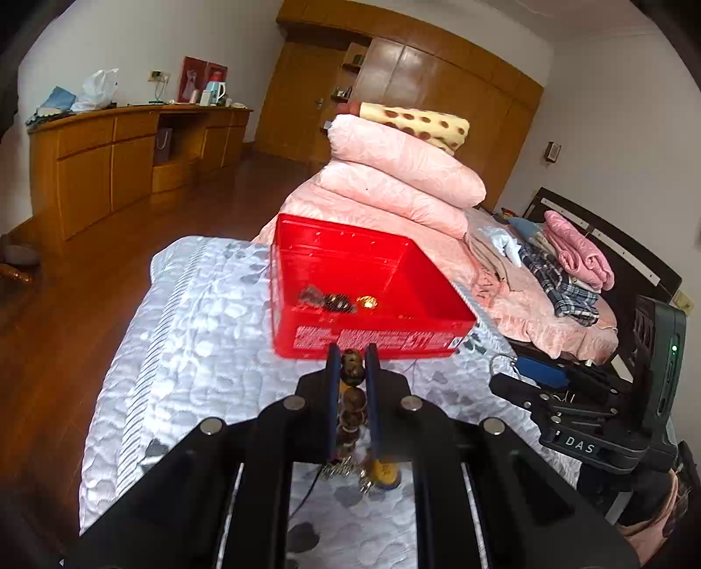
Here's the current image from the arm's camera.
distance from camera to the red tin box at (373, 324):
10 inches
distance from camera to pixel (303, 468):
7 inches
distance from camera to the yellow pendant at (386, 475):
7 inches
